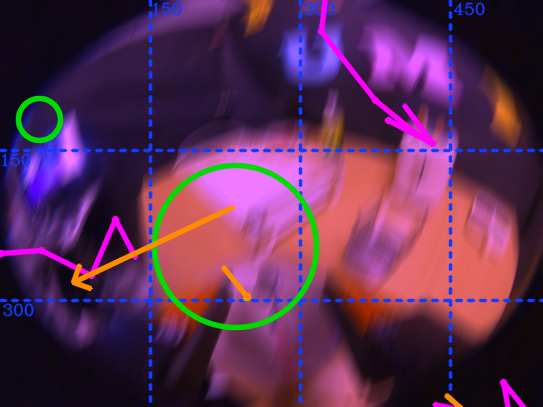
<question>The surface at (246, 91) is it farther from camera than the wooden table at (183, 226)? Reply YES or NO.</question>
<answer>YES.</answer>
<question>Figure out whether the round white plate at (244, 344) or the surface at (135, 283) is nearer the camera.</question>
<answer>The round white plate at (244, 344).</answer>
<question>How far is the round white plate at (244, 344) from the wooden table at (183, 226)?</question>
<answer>Around 31.4cm.</answer>
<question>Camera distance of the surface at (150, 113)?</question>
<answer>Around 75.8cm.</answer>
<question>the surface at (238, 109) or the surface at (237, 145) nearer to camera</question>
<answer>The surface at (237, 145).</answer>
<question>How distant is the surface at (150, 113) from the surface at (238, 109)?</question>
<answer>Around 56.3cm.</answer>
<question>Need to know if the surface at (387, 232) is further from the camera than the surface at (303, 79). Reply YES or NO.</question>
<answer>NO.</answer>
